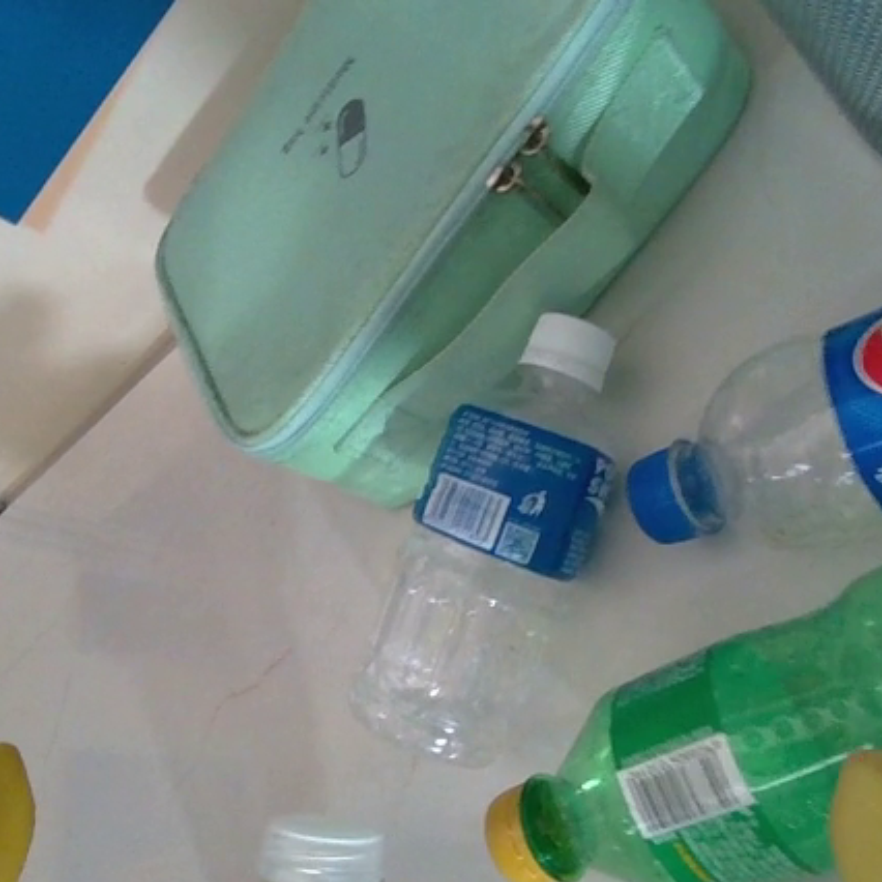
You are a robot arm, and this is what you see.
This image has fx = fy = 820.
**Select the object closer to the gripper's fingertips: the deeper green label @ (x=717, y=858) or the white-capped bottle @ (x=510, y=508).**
deeper green label

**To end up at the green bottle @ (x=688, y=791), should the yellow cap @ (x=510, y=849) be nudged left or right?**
right

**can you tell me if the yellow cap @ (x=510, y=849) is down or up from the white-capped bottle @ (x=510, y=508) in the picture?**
down

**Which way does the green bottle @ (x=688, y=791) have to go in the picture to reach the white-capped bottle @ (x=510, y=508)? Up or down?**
up

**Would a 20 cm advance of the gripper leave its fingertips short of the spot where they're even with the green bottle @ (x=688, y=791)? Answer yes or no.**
No

